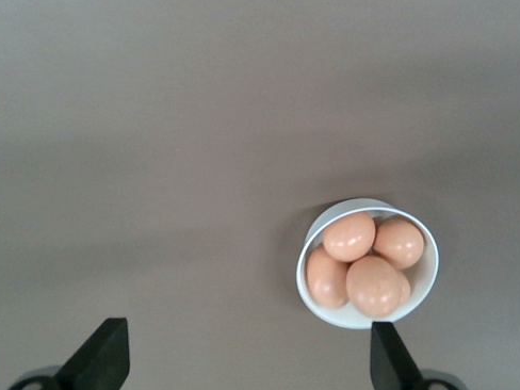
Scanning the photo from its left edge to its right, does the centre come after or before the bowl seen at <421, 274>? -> Before
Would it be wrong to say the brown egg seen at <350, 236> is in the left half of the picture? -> Yes
